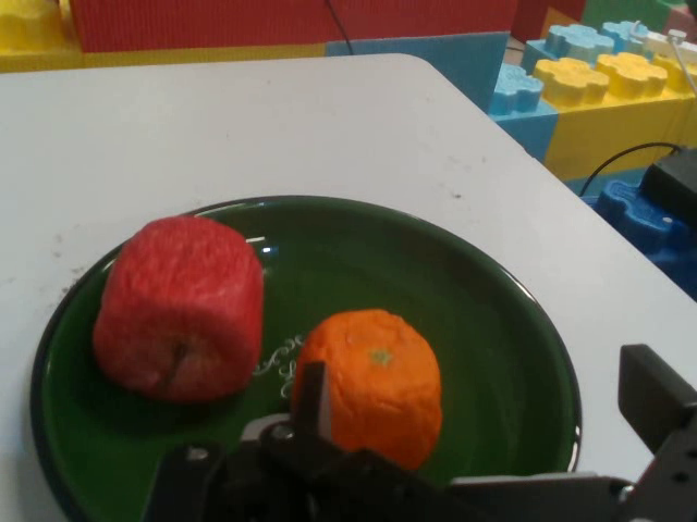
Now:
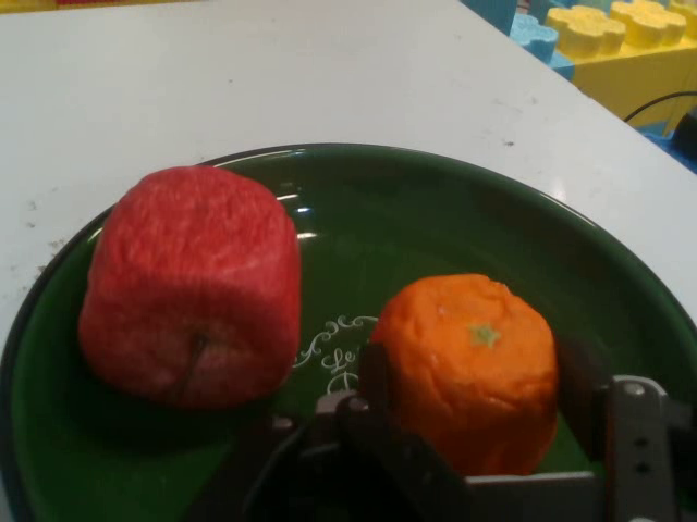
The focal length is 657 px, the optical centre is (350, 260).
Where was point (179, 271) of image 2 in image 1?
[167, 296]
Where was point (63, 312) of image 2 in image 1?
[81, 324]
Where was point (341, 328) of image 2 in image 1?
[297, 345]
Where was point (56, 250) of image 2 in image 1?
[77, 276]
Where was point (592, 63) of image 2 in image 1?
[576, 112]
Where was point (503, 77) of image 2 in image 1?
[462, 137]
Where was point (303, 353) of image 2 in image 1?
[265, 363]
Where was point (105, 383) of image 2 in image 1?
[110, 379]
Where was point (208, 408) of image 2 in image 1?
[187, 401]
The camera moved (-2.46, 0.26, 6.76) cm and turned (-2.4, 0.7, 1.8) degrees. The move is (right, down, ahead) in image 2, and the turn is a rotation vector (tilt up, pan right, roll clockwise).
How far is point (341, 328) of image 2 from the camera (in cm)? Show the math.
In image 1: (297, 345)
Lens distortion: small
With the camera's turn undone = (297, 345) rotated by (2.4, -0.7, -1.8) degrees = (291, 319)
Parallax in x = 291 - 341 = -50 px
Pixels from centre = 291 - 350 = -59 px
Depth = (focal length · move right - pixels from centre · move ahead) / parallax = (657 · (-2.46) - (-59) · 6.76) / (-50) = (-1616.22 - (-398.84)) / (-50) = -1217.38 / (-50) = 24.3 cm
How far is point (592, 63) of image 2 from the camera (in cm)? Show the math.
In image 1: (576, 112)
Lens distortion: small
With the camera's turn undone = (576, 112) rotated by (2.4, -0.7, -1.8) degrees = (564, 76)
Parallax in x = 564 - 592 = -28 px
Pixels from centre = 564 - 350 = 214 px
Depth = (focal length · move right - pixels from centre · move ahead) / parallax = (657 · (-2.46) - 214 · 6.76) / (-28) = (-1616.22 - 1446.64) / (-28) = -3062.86 / (-28) = 109.4 cm
